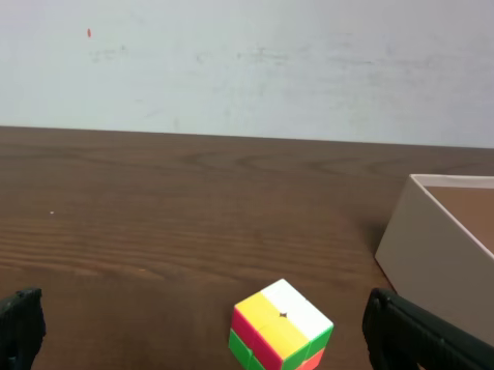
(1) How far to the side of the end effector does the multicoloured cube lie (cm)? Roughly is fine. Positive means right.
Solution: 5
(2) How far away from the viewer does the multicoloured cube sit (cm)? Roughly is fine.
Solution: 22
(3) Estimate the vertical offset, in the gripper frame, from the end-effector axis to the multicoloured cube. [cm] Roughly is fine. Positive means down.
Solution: 11
